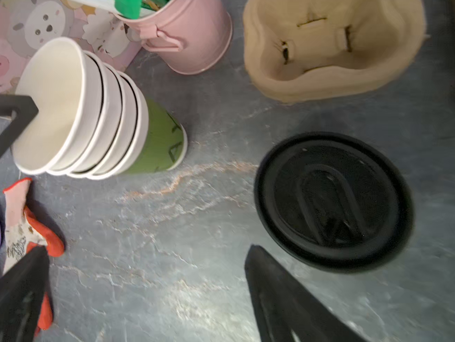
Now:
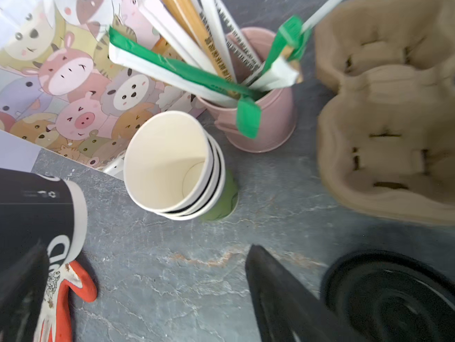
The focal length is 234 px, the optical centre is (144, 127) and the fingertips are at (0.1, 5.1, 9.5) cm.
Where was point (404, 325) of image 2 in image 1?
[324, 194]
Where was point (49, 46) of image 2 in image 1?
out of view
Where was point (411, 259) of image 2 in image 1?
[330, 133]
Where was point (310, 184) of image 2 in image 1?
[248, 92]
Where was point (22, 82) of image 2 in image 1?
out of view
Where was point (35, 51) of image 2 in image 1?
out of view
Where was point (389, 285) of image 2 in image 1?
[308, 162]
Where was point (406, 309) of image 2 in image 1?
[324, 179]
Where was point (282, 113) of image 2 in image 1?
[209, 18]
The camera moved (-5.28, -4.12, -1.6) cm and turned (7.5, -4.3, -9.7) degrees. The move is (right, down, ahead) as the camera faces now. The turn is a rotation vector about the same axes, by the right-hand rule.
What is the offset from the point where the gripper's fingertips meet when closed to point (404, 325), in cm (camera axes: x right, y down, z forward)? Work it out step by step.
Same point in image 1: (324, 194)
Lens distortion: small
Without the rotation = (324, 194) rotated by (-7.5, 4.3, 9.7) degrees = (347, 270)
Shift in x = 347 - 404 = -57 px
Pixels from centre = 347 - 144 = 203 px
Depth = (focal length * move right - pixels from centre * move ahead) / shift = (234 * (-5.28) - 203 * (-1.6)) / (-57) = (-1235.52 - (-324.8)) / (-57) = -910.72 / (-57) = 16.0 cm
Right of the camera ~ 17.8 cm
Down from the camera ~ 12.6 cm
From the fingertips = (right, down, depth) - fingertips = (17.8, 12.6, 16.0) - (0.1, 5.1, 9.5) = (17.7, 7.5, 6.5) cm
Would closing now pinch that exact spot? no
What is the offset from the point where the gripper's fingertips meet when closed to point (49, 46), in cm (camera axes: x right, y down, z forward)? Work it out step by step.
Same point in image 1: out of view, so can't triangulate
Depth ~ 20.3 cm
Right of the camera ~ -8.2 cm
Down from the camera ~ -6.5 cm
From the fingertips = (right, down, depth) - fingertips = (-8.2, -6.5, 20.3) - (0.1, 5.1, 9.5) = (-8.3, -11.6, 10.8) cm
Would closing now pinch that exact spot? no
